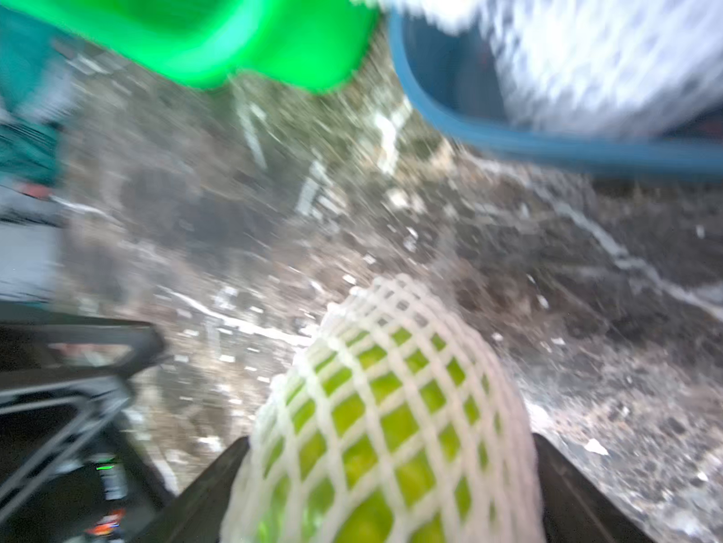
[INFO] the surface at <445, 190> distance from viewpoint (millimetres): 176
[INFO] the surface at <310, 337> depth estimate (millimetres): 226
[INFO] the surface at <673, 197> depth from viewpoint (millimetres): 125
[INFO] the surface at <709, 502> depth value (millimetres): 118
